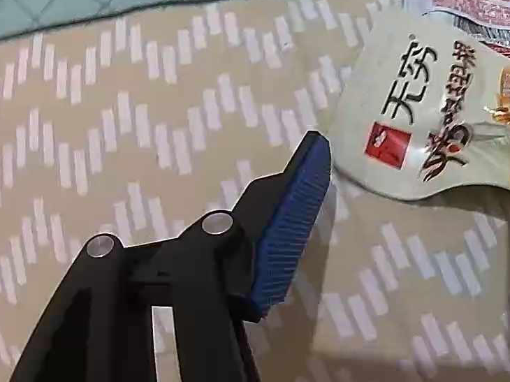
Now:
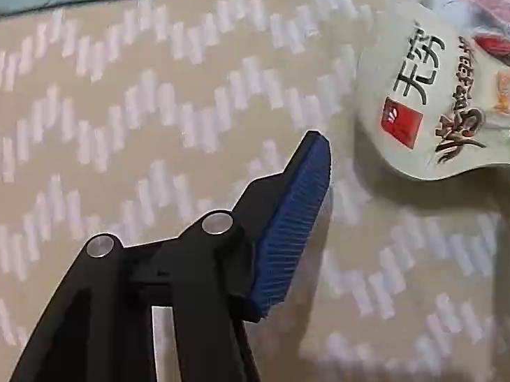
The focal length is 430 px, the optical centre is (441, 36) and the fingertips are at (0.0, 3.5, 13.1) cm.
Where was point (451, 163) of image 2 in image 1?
[437, 180]
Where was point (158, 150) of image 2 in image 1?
[135, 172]
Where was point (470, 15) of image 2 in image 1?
[451, 23]
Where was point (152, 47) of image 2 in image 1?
[128, 68]
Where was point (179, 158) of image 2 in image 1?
[155, 180]
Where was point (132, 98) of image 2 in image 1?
[109, 120]
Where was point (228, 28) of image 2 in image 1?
[202, 45]
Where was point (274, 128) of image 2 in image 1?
[250, 146]
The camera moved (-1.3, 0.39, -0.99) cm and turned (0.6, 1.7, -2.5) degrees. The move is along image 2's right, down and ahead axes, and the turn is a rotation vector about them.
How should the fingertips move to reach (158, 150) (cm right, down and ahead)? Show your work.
In image 1: (135, 172)
Lens distortion: too large to triangulate
Estimated depth ≈ 12.1 cm
Right of the camera ≈ -9.7 cm
Down from the camera ≈ 3.9 cm
Offset = (right, down, depth) - fingertips = (-9.7, 3.9, 12.1) - (0.0, 3.5, 13.1) = (-9.7, 0.4, -1.0) cm
Would the fingertips close on that exact spot? no
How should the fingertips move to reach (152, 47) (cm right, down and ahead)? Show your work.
In image 1: (128, 68)
Lens distortion: too large to triangulate
Estimated depth ≈ 13.9 cm
Right of the camera ≈ -11.2 cm
Down from the camera ≈ 0.4 cm
Offset = (right, down, depth) - fingertips = (-11.2, 0.4, 13.9) - (0.0, 3.5, 13.1) = (-11.2, -3.1, 0.8) cm
Would the fingertips close on that exact spot? no
